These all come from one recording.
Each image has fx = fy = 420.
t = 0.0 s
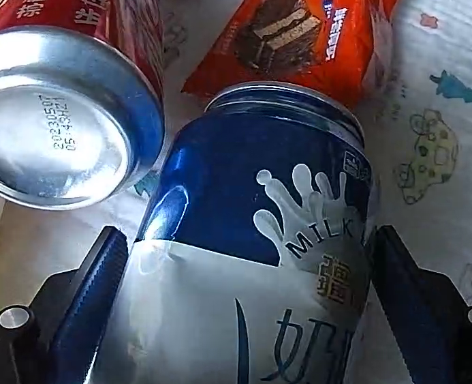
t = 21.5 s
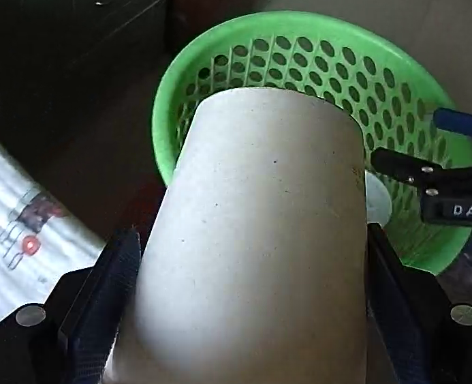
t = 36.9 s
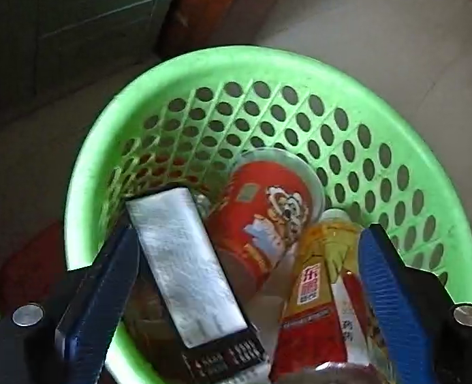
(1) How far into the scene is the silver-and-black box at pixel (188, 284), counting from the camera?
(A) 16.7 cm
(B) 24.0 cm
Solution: (B) 24.0 cm
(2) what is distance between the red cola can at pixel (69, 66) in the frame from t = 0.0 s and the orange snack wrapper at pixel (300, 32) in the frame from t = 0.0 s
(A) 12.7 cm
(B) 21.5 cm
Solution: (A) 12.7 cm
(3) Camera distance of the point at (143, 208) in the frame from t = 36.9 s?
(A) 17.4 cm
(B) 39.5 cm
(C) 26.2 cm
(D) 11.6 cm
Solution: (C) 26.2 cm
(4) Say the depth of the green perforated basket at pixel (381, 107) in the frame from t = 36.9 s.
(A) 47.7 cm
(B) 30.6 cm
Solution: (B) 30.6 cm
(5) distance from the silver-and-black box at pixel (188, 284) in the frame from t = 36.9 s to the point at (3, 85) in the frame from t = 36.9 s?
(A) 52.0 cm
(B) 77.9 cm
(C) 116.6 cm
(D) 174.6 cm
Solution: (B) 77.9 cm
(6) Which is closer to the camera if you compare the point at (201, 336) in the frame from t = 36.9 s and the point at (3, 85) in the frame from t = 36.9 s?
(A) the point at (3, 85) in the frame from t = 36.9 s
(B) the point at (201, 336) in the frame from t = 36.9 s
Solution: (B) the point at (201, 336) in the frame from t = 36.9 s
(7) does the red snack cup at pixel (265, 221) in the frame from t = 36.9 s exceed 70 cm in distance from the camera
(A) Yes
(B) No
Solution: (B) No
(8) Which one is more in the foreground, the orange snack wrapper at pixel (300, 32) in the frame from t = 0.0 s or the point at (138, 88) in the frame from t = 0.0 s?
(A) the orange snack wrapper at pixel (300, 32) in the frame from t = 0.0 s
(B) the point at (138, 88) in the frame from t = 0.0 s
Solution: (B) the point at (138, 88) in the frame from t = 0.0 s
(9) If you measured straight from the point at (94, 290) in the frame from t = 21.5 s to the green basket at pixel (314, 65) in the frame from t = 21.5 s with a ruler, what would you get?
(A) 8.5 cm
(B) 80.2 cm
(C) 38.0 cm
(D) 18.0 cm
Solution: (C) 38.0 cm
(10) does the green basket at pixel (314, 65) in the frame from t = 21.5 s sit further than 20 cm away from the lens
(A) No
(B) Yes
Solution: (B) Yes
